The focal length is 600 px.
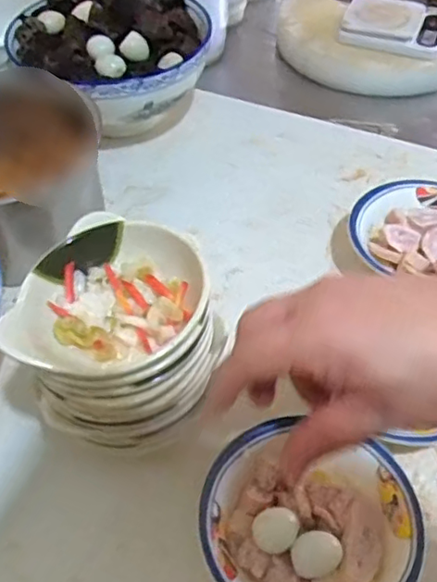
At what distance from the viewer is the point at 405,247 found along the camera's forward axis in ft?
1.63

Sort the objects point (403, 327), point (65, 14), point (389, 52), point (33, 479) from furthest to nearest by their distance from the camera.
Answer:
point (389, 52)
point (65, 14)
point (33, 479)
point (403, 327)

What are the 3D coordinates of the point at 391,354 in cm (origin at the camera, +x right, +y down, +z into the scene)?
(7.8, 2.9, 26.9)

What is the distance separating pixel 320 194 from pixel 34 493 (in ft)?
1.21

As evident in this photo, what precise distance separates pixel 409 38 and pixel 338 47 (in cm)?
13.3

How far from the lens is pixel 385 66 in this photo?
1142mm

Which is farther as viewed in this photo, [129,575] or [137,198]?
[137,198]

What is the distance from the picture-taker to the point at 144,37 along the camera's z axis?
58.0 cm

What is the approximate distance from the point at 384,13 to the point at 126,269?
1.03m

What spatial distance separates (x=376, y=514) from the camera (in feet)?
1.19

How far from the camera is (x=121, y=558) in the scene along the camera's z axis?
1.222 ft

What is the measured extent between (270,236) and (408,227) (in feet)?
0.40

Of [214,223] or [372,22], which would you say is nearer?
[214,223]

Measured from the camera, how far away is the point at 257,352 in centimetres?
29.2

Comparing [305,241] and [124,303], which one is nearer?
[124,303]

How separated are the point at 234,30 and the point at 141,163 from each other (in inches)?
34.79

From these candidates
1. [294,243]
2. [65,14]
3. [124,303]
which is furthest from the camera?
[65,14]

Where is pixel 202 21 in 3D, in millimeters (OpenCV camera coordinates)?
(-17, -286, 634)

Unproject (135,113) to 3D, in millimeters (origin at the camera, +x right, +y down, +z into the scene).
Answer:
(-79, -169, 569)

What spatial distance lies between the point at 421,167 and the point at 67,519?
469mm

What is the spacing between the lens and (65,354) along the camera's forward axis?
1.095ft

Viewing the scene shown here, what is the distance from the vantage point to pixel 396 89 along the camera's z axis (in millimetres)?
1152

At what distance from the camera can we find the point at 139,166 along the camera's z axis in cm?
60.7
